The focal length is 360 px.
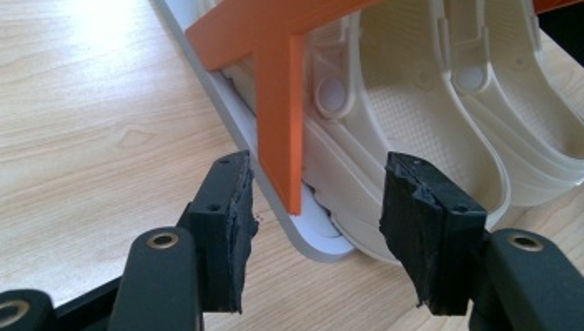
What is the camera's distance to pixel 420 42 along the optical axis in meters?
0.219

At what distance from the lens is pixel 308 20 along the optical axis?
0.145m

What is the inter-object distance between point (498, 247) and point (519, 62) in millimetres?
263

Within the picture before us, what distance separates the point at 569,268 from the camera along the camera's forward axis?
2.45 inches

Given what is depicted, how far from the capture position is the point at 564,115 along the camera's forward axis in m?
0.264

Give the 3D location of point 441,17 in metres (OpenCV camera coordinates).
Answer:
(0.087, -0.086, 0.213)

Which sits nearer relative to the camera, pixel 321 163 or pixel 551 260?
pixel 551 260

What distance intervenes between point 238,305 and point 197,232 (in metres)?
0.021

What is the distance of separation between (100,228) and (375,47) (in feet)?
0.637

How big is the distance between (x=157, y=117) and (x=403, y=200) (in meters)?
0.166

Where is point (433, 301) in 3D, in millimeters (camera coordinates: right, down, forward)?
(31, 30, 80)

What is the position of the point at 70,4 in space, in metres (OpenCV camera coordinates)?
(-0.146, -0.107, 0.236)

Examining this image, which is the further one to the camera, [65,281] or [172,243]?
[65,281]

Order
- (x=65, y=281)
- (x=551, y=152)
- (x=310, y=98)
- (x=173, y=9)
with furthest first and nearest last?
(x=173, y=9)
(x=551, y=152)
(x=310, y=98)
(x=65, y=281)

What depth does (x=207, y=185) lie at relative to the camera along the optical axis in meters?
0.089

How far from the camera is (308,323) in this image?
0.177 m

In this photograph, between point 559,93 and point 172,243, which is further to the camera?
point 559,93

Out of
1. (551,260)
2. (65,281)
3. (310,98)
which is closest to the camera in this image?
(551,260)

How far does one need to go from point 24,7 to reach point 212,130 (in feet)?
0.458

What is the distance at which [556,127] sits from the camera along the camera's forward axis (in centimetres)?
26.8

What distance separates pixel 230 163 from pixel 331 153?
9.1 centimetres

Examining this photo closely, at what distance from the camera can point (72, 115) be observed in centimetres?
19.3

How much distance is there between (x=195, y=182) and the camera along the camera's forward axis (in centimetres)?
19.8
